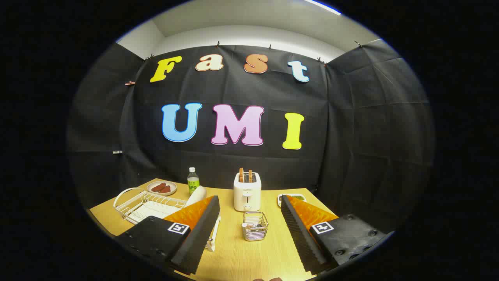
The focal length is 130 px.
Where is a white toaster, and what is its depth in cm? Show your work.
Position in the image: (246, 189)
Opposite edges: (233, 191), (261, 191)
Size in pixels = 261 - 233 = 28 px
Physical size ~ 11.2 cm
Depth = focal length * physical size / size in pixels = 130 * 11.2 / 28 = 52.0 cm
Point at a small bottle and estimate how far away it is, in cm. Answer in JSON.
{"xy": [193, 178], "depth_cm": 53.3}
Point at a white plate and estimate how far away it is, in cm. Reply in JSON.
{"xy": [158, 182], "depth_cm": 61.8}
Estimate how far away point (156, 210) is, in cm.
36.5
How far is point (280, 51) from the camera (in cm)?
80.7
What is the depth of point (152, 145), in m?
0.722
